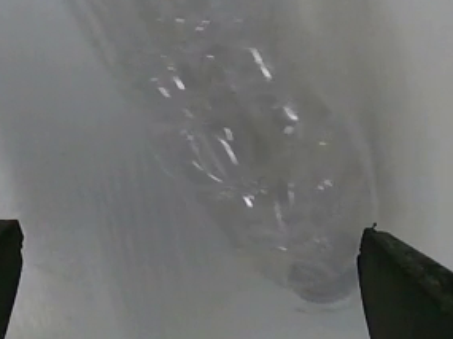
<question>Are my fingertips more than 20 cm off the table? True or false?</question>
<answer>false</answer>
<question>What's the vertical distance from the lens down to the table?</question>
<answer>22.6 cm</answer>
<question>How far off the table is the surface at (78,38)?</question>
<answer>0.0 cm</answer>
